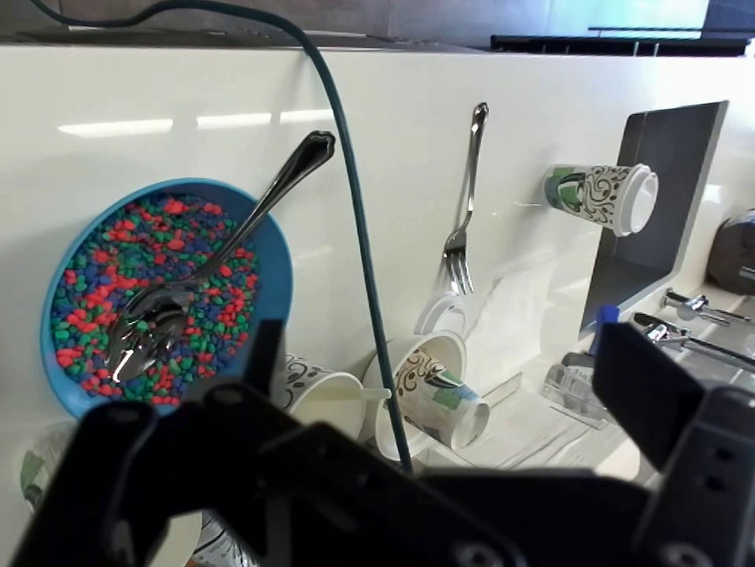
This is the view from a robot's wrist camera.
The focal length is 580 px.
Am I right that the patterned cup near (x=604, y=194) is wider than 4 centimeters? Yes
